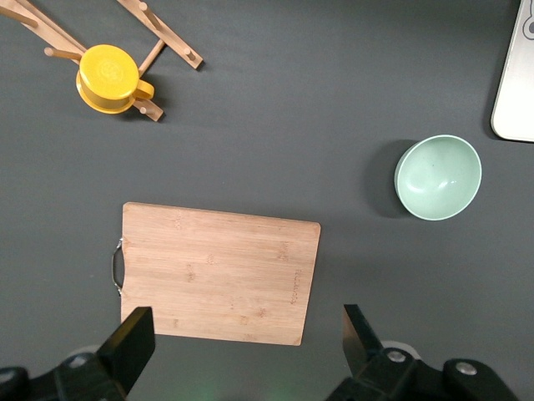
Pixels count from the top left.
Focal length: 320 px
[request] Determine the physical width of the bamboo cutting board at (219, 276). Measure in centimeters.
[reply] 32.4
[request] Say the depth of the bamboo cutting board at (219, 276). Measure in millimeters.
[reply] 566
